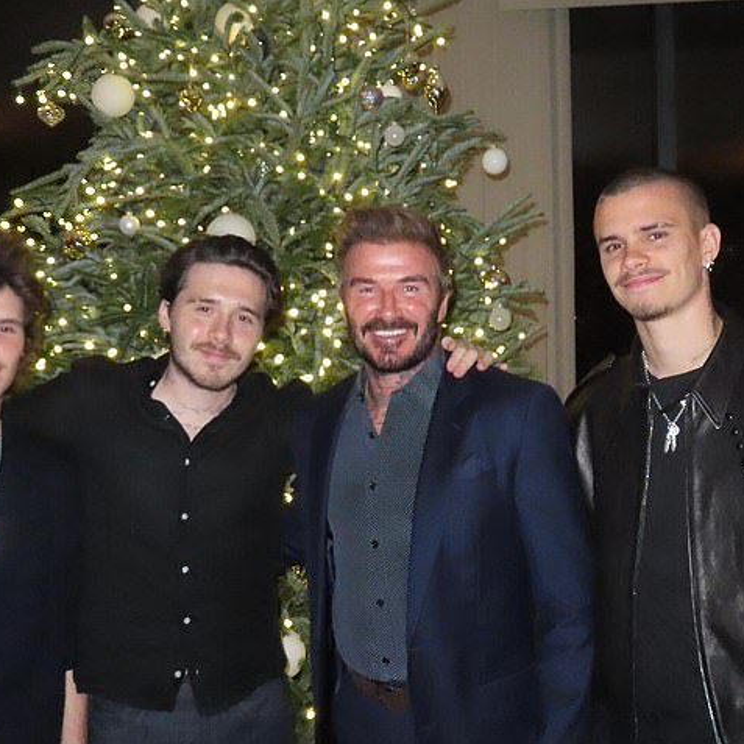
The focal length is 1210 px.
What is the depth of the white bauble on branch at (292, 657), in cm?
286.5
